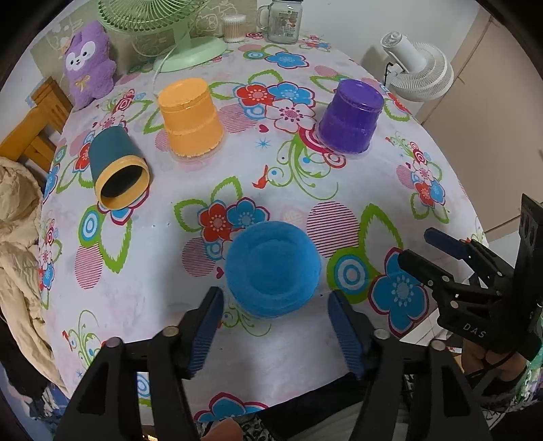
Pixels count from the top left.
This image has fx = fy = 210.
**From the camera, how far is point x=394, y=329? No need to be exact.**
The depth is 18cm.

**Is there a purple cup in this image?**
yes

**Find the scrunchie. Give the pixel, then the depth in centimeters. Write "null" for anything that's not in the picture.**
null

**Along the viewing direction, how far away is the flowered tablecloth at x=243, y=362? No need to be exact. Write "null" for anything that's not in the picture.**
Close to 17cm.

**Locate the orange cup and estimate the distance from the camera (centimeters). Write "null" for anything that's not in the picture.**
x=190, y=118, 17cm

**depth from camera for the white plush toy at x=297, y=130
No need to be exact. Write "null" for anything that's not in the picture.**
null

**Where in the image can you see a blue cup? Write "null" for anything that's not in the picture.**
x=273, y=267

